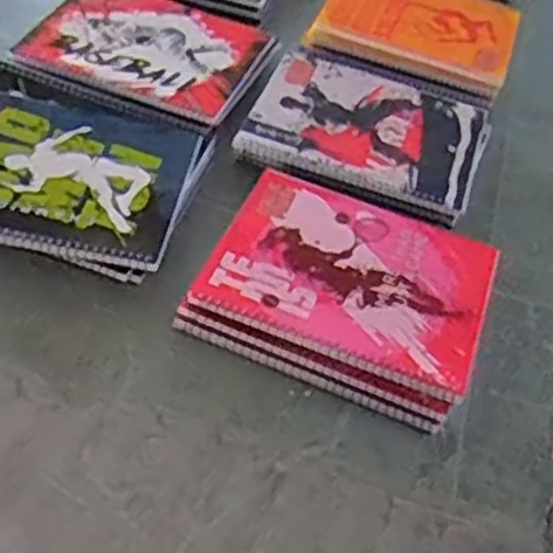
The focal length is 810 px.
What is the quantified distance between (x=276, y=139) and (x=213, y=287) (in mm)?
171

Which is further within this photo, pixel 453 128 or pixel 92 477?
pixel 453 128

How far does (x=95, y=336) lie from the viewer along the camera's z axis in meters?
0.569

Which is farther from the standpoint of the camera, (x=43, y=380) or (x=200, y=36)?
(x=200, y=36)

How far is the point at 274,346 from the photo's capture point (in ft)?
1.843

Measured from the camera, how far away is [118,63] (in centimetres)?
73.1

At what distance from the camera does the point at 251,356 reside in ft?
1.869

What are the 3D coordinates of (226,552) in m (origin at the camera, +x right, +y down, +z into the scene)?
(-0.029, 0.159, 0.485)

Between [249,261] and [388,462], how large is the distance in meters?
0.170

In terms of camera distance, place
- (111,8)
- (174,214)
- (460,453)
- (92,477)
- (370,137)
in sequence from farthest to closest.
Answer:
(111,8), (370,137), (174,214), (460,453), (92,477)

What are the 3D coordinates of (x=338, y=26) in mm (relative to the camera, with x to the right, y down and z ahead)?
(63, -255, 811)

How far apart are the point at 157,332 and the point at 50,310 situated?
7.5 cm

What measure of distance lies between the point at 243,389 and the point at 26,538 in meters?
0.159

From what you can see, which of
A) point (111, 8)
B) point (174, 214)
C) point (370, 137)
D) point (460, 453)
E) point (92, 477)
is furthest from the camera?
point (111, 8)

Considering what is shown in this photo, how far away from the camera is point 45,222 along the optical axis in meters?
0.593

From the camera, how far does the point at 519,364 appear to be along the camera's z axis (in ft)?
1.951

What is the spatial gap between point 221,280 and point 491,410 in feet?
0.689

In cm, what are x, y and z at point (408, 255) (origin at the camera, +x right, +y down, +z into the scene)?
(10.1, -1.6, 61.9)

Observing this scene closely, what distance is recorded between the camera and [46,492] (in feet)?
1.588

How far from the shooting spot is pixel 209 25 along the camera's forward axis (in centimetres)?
77.7

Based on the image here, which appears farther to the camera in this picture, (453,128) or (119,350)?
(453,128)

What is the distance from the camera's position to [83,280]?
59.9 centimetres

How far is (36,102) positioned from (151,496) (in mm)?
352
